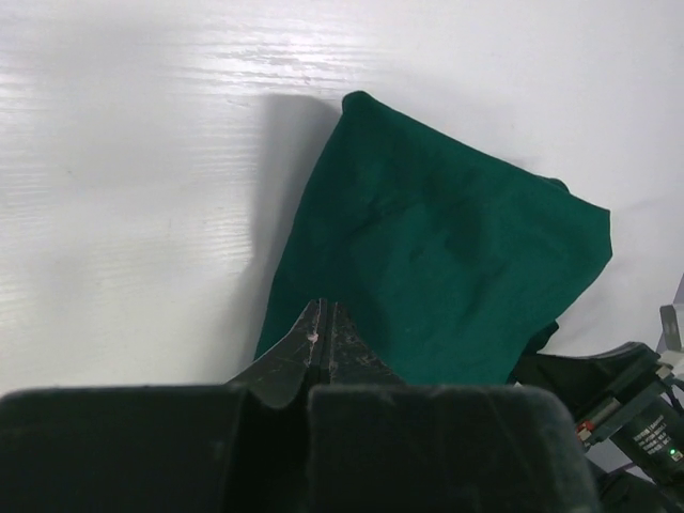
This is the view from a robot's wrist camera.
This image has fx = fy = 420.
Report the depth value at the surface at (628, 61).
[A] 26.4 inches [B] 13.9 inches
[B]
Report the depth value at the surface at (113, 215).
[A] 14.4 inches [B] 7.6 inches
[B]
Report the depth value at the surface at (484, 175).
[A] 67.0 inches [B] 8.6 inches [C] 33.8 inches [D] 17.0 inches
[B]
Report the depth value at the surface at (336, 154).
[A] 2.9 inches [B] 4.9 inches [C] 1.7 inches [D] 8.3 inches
[D]
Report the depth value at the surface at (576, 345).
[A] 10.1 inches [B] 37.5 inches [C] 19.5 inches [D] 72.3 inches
[C]
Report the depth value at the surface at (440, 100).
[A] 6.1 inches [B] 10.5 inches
[B]
